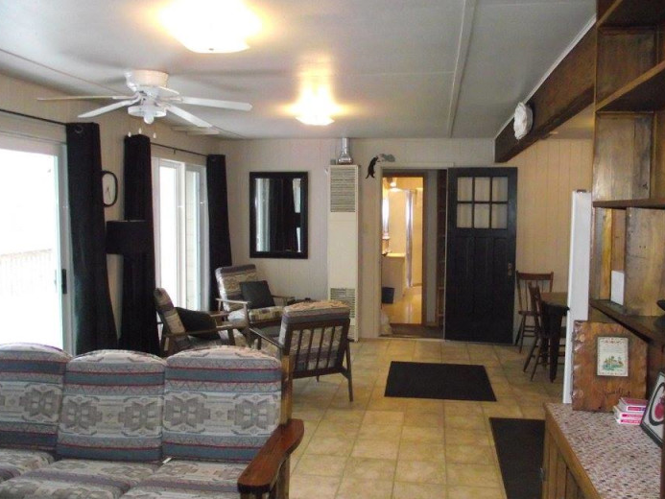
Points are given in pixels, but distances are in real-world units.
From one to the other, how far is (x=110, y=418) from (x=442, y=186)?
238 inches

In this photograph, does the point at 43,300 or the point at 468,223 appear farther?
the point at 468,223

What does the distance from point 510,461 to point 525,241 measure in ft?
12.0

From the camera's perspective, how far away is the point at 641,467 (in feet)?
5.25

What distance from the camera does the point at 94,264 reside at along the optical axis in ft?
14.1

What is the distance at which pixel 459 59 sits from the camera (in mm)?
3117

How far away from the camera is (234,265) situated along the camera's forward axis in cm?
714

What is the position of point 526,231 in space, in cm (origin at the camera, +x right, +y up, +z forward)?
(232, 21, 672)

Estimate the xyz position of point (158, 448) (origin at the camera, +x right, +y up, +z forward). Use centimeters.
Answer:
(-80, -92, 260)

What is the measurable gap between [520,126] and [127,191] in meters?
3.29

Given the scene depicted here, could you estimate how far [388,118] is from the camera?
17.4 ft

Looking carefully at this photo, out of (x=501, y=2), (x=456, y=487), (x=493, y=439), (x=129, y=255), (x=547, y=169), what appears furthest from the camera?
(x=547, y=169)

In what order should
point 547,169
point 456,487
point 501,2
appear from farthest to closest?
1. point 547,169
2. point 456,487
3. point 501,2

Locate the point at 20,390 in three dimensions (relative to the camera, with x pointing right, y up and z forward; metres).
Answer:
(-1.47, -0.66, 2.67)

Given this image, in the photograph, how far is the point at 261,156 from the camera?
7089 millimetres

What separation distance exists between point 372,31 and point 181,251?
4.29 metres

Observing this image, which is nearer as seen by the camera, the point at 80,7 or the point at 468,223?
the point at 80,7

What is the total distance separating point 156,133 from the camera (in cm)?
562

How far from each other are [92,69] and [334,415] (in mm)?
2985

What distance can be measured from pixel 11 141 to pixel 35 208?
0.57 meters

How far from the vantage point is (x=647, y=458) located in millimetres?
1663

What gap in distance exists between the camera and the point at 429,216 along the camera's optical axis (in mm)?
8141

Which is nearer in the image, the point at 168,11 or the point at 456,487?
the point at 168,11
